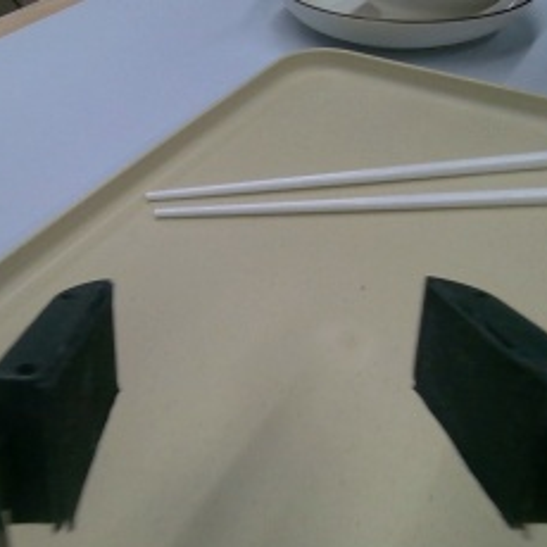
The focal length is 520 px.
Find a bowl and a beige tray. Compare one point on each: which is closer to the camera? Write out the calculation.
Bowl: at (391, 34), depth ≈ 31.1 cm
Beige tray: at (279, 464), depth ≈ 15.7 cm
Depths: 15.7 < 31.1
Closer to the camera: beige tray
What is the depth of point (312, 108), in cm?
29.4
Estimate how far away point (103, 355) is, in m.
0.093
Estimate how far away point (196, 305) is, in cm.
20.2
